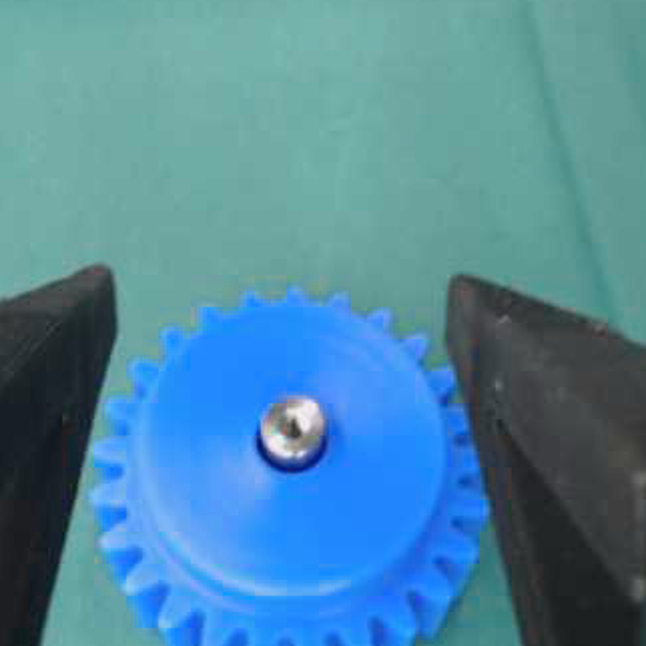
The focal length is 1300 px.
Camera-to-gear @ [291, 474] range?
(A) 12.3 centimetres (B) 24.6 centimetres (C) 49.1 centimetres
B
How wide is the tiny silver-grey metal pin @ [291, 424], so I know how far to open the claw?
1.2 centimetres
